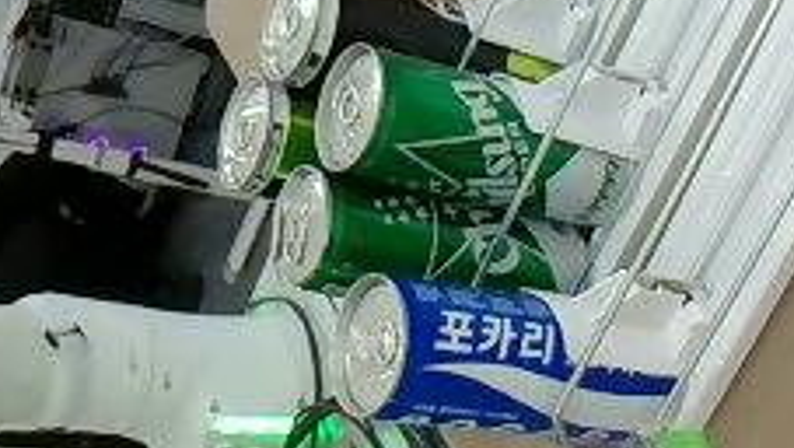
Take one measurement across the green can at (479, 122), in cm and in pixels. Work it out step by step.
Real span ≈ 5.2 cm
Endpoints: (459, 202), (491, 77)
Apparent span = √((491 - 459)² + (202 - 77)²) = 129 px
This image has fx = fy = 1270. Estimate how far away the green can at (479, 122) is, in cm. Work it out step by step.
Depth = focal length × real span / apparent span = 1270 × 5.2 / 129 = 51.2 cm
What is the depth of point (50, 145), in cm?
311.6
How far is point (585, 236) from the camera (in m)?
0.561
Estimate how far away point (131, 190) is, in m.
3.489
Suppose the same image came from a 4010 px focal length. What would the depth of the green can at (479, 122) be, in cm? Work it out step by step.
Depth = focal length × real span / apparent span = 4010 × 5.2 / 129 = 161.6 cm
